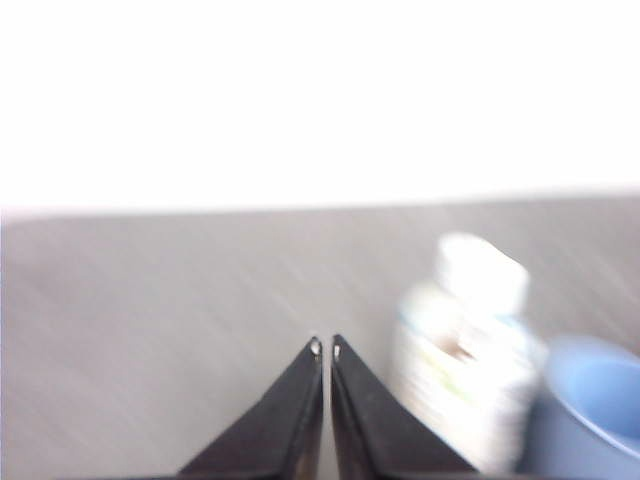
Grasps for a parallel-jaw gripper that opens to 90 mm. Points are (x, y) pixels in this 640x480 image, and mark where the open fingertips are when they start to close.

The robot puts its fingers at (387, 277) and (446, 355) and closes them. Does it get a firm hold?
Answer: No

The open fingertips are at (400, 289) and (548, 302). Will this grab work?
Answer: Yes

